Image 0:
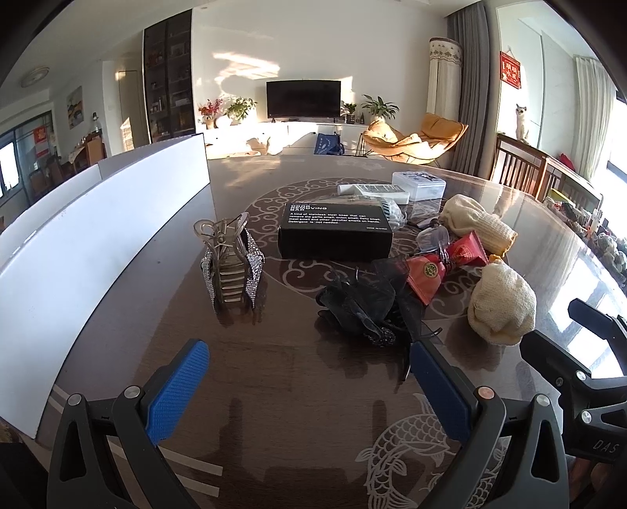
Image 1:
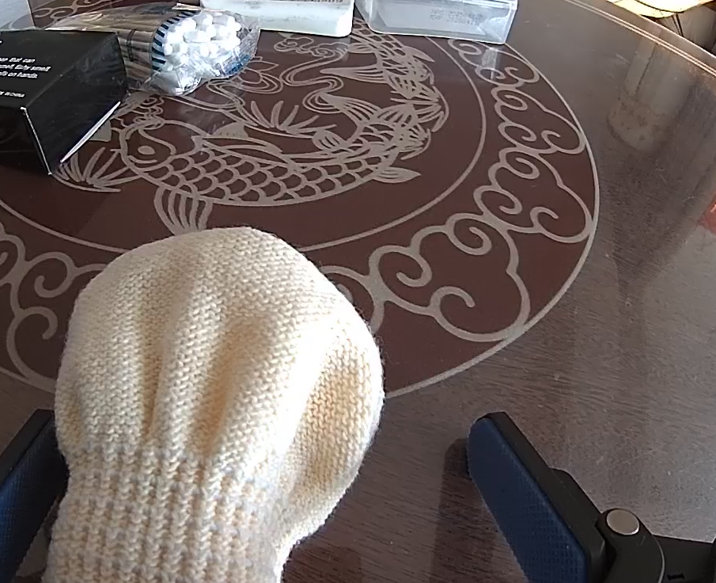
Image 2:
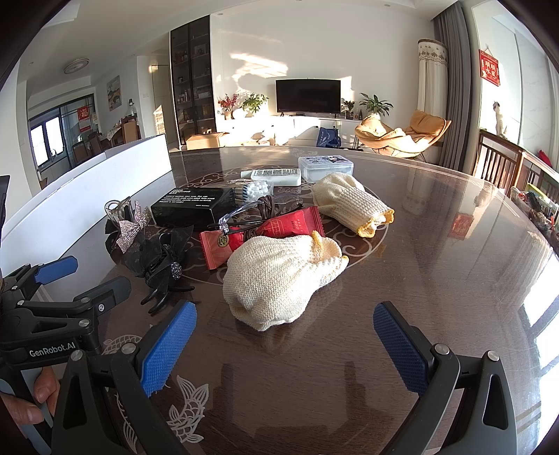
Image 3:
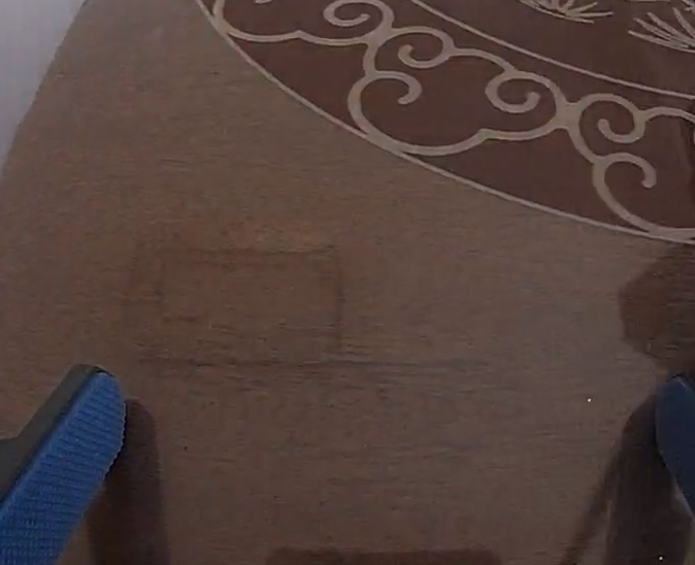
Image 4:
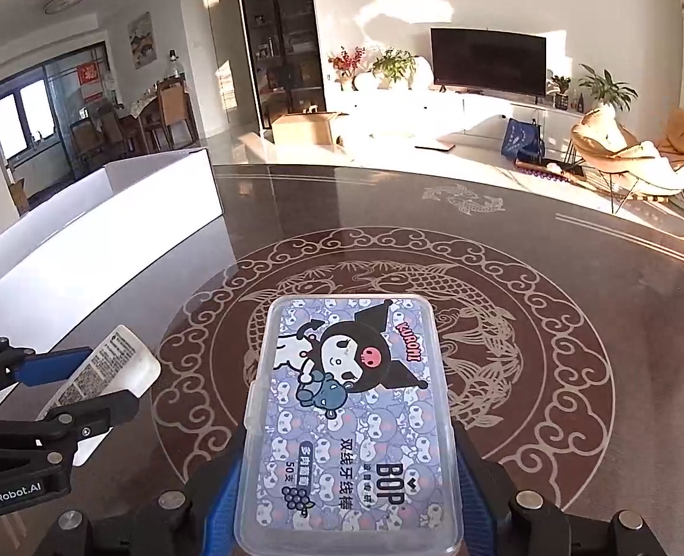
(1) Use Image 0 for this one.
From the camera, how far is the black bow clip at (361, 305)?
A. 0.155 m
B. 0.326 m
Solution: A
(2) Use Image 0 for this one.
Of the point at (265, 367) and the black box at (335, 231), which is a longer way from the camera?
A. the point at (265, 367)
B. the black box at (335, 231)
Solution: B
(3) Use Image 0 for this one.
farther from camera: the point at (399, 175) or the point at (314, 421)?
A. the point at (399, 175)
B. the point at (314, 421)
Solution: A
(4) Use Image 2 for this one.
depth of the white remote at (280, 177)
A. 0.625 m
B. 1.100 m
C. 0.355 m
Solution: C
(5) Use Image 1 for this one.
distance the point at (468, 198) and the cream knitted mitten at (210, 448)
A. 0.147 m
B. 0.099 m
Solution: A
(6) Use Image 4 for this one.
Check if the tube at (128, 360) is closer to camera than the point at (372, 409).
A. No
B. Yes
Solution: A
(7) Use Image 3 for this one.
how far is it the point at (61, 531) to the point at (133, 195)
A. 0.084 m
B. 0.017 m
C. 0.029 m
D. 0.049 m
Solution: A
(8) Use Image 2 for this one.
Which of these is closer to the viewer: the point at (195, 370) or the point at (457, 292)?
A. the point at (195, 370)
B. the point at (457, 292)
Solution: A
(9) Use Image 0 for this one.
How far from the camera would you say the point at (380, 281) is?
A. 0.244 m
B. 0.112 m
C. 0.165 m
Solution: C
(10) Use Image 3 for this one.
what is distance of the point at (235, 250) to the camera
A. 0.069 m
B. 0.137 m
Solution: B
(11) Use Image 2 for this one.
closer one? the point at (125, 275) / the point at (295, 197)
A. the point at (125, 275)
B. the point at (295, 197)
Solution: A
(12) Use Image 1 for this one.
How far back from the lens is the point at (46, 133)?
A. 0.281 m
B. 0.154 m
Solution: B
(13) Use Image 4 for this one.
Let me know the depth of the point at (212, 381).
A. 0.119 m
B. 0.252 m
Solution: B
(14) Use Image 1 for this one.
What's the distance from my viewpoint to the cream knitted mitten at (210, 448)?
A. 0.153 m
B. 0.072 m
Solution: B
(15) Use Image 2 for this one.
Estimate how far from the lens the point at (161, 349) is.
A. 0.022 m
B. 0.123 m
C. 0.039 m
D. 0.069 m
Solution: D
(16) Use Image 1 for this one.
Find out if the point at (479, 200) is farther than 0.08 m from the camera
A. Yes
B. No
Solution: A
